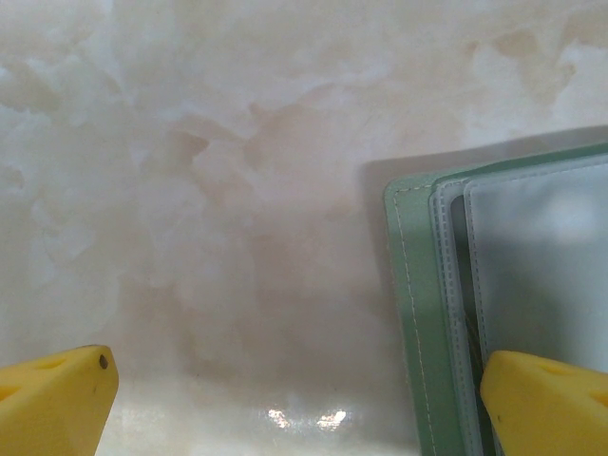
Input: How far ahead of the fingertips, along the approach axis, is the green wallet? [centimeters]
Output: Around 1.5 centimetres forward.
Input: Does the end effector need a leftward or rightward shift to align with the green wallet?
Output: From what I can see, right.
Input: camera view, up or down, to get the fingers pointed at the green wallet
Output: Up, toward the green wallet.
